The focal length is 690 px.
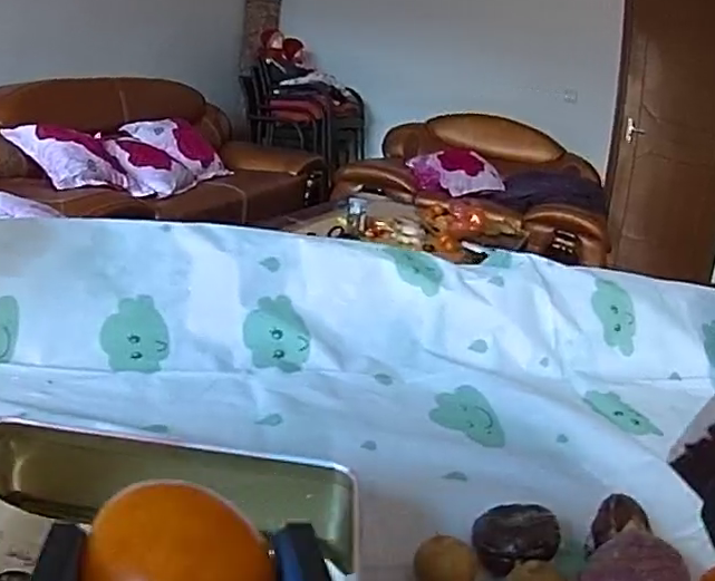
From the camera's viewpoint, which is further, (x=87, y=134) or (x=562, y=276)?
(x=87, y=134)

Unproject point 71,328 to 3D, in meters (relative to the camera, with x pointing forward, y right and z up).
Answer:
(0.404, -0.180, -0.022)

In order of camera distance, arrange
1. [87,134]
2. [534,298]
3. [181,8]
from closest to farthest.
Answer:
[534,298]
[87,134]
[181,8]

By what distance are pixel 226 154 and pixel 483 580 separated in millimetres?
3560

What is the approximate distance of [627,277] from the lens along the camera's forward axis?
0.567m

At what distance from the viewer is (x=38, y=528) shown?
0.797 feet

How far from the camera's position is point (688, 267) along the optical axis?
425.1 centimetres

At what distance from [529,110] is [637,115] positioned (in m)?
0.742

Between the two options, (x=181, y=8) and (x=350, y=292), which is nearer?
(x=350, y=292)

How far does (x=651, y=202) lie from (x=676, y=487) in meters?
4.348

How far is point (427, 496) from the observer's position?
320 millimetres

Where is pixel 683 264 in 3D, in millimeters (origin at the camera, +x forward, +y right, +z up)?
(4254, 2230, 226)

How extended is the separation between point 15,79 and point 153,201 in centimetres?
101.1

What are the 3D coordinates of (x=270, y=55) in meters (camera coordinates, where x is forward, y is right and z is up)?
(4.307, -0.508, 1.557)

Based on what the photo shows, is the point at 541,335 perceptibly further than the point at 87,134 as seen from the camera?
No

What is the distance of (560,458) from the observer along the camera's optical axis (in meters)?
0.379

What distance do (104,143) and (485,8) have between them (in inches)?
110.48

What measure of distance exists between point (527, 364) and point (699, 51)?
440.6 cm

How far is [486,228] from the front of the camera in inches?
95.72

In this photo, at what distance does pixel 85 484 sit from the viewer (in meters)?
0.248

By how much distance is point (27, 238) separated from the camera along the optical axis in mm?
432

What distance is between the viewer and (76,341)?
1.314ft

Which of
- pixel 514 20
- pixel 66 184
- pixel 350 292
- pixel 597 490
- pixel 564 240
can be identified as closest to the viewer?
pixel 597 490
